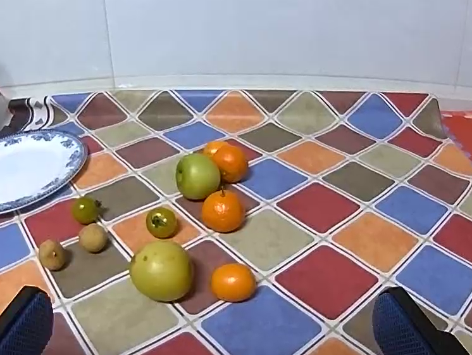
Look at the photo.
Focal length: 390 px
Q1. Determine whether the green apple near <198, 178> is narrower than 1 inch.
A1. No

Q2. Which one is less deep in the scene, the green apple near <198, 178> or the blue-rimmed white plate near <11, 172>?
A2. The green apple

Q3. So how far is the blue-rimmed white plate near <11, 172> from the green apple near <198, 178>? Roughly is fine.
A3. 0.27 meters

